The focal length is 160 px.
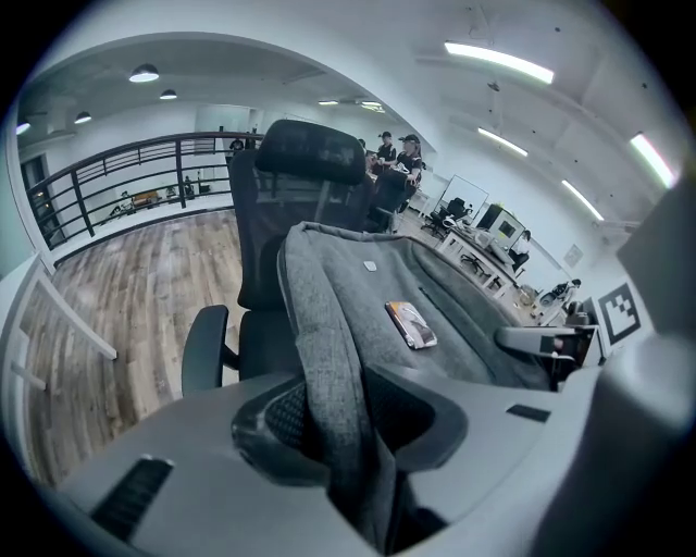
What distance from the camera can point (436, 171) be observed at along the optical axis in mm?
3955

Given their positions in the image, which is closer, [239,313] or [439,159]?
[239,313]

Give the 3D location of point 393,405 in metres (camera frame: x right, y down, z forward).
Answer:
(0.024, 0.067, 0.075)

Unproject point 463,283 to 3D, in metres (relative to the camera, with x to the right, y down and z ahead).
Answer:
(0.172, 0.003, 0.216)

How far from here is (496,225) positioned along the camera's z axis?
4.756 ft

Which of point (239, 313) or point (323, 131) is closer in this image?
point (323, 131)

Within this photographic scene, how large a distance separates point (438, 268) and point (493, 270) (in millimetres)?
1514

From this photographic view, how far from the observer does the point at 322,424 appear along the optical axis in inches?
3.08

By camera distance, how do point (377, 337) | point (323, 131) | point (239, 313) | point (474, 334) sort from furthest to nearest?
point (239, 313)
point (323, 131)
point (474, 334)
point (377, 337)

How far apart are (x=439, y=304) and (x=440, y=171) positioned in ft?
18.138

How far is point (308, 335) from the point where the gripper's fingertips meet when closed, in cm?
3.9

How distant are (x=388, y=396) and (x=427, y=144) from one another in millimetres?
5393

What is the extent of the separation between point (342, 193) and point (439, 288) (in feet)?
1.588

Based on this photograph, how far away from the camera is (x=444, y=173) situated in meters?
3.866

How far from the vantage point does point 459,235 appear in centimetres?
135.8

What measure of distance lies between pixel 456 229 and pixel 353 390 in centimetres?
177.1

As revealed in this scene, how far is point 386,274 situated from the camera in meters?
0.233

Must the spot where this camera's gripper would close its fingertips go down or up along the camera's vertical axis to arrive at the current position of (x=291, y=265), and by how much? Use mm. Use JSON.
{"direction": "up", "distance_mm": 67}

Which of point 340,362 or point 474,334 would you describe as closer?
point 340,362

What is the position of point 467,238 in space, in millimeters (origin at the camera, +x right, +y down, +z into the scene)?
(1119, -400, 1329)

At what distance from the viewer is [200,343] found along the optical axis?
0.259m

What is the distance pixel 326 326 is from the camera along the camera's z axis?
0.115m

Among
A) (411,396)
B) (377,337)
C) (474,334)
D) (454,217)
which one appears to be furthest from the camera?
(454,217)

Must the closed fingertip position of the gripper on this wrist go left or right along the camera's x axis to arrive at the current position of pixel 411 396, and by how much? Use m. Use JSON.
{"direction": "right", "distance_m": 0.021}

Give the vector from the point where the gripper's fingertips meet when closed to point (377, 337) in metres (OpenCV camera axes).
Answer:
(0.017, -0.006, 0.022)

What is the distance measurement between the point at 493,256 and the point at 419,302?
1794mm

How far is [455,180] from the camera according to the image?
3762mm
